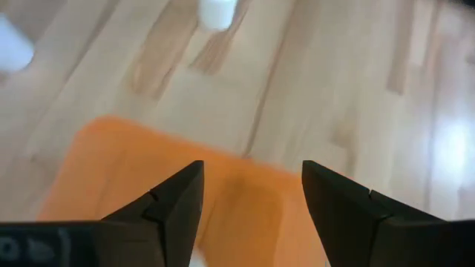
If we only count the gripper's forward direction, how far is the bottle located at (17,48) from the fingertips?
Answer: 5.2 in
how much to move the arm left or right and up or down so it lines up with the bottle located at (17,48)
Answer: left: 8.1 in, up: 2.0 in
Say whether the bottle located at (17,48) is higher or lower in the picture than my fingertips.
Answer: higher
